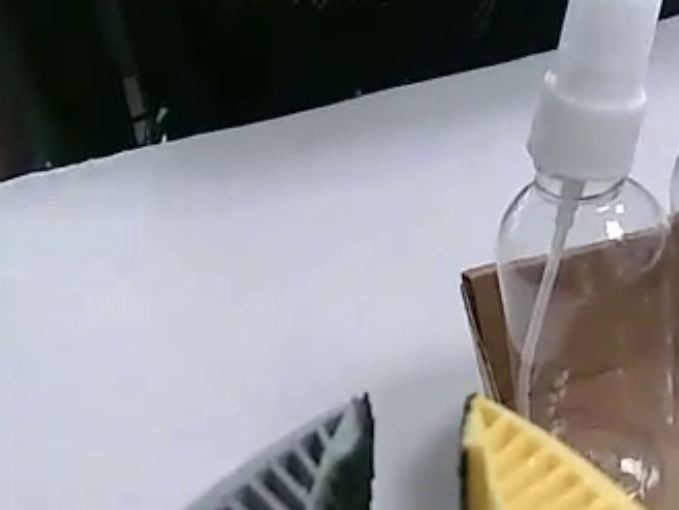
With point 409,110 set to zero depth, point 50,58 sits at 1056 millimetres.
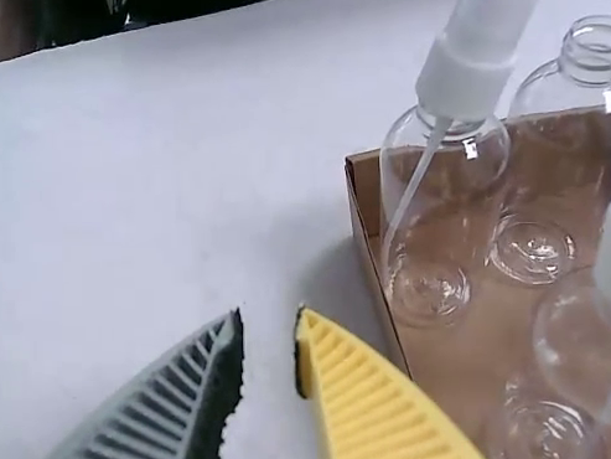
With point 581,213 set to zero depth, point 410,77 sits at 79 millimetres.
